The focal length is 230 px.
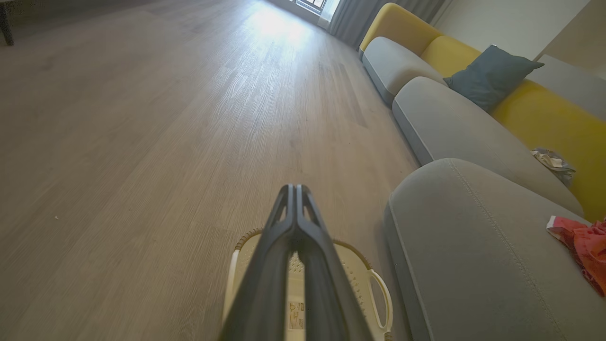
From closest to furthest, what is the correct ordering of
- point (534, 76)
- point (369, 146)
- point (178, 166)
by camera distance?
1. point (178, 166)
2. point (369, 146)
3. point (534, 76)

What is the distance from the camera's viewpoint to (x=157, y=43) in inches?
41.61

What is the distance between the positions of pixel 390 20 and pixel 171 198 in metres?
2.680

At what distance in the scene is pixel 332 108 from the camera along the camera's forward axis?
136.1 centimetres

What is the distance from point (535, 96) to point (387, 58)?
106.3 centimetres

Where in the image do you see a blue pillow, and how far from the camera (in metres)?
(490, 76), 1.475 metres

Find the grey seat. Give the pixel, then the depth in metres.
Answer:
(473,255), 0.457 metres

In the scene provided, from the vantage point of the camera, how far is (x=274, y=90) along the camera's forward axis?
1212 mm

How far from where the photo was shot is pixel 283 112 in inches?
42.56

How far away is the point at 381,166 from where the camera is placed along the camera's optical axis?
1.124 metres

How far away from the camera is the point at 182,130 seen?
2.434 feet

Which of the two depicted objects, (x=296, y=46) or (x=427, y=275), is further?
(x=296, y=46)

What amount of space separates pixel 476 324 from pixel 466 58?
210.2 centimetres

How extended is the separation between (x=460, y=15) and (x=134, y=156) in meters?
3.321

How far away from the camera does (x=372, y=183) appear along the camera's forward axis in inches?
39.10

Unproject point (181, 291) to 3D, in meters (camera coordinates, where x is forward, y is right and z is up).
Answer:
(0.440, -0.231, -0.247)

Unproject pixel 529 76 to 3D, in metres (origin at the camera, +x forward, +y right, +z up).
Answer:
(1.590, 1.645, 0.633)

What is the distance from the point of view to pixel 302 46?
2053 mm

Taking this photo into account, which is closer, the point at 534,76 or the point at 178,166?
the point at 178,166
